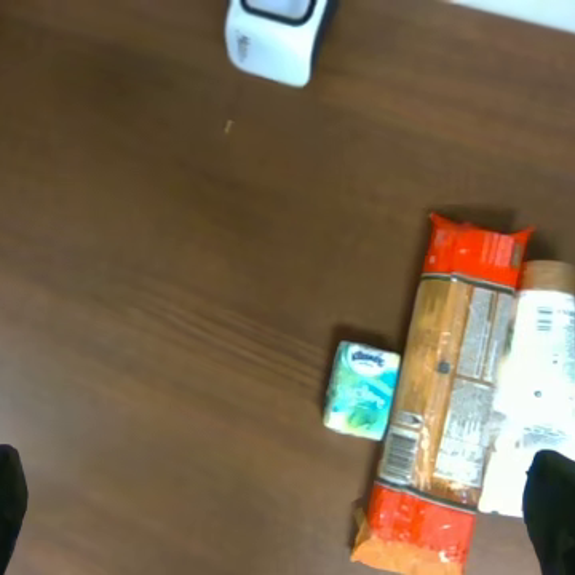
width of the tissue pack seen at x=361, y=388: 5.4 centimetres
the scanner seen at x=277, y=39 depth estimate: 48.9 centimetres
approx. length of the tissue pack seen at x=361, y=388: 7.7 centimetres
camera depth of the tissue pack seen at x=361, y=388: 44.8 centimetres
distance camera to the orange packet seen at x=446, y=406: 42.6 centimetres
